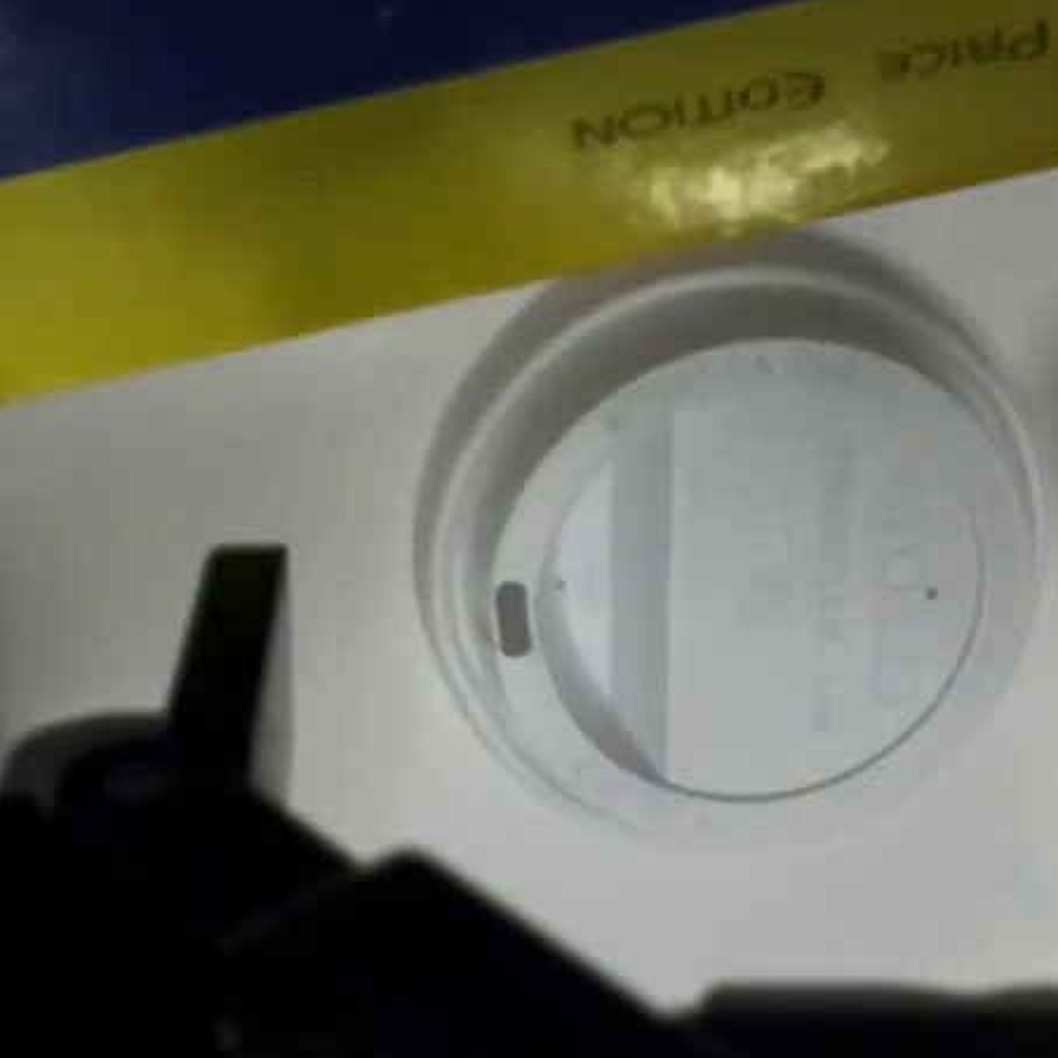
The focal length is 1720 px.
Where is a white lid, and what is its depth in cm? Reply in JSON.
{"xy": [730, 490], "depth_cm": 24.3}
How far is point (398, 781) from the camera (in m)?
0.255
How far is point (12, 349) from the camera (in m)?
0.186
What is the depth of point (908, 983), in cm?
27.3
